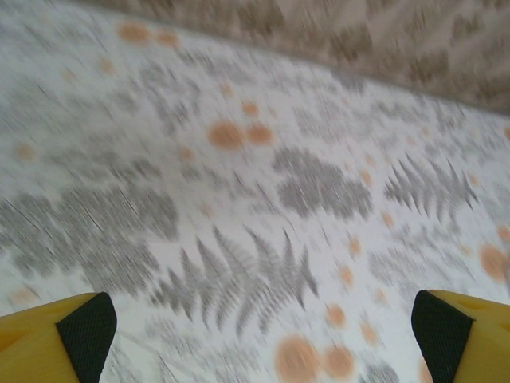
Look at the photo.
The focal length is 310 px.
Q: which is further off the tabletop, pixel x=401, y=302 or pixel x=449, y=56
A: Of pixel x=401, y=302 and pixel x=449, y=56, pixel x=449, y=56 is higher.
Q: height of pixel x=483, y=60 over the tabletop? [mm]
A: Measured up from the tabletop, pixel x=483, y=60 is at 61 millimetres.
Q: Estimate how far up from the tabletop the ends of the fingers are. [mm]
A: The fingertips are 192 millimetres off the tabletop.
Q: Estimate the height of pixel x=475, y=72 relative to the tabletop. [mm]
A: Relative to the tabletop, the height of pixel x=475, y=72 is 39 millimetres.
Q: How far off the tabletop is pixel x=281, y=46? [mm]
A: Pixel x=281, y=46 is 0 millimetres above the tabletop.
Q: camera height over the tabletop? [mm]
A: The lens's height over the tabletop is 287 millimetres.
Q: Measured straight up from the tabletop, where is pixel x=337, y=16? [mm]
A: Relative to the tabletop, the height of pixel x=337, y=16 is 58 millimetres.
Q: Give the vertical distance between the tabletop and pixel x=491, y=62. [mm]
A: Relative to the tabletop, the height of pixel x=491, y=62 is 61 millimetres.
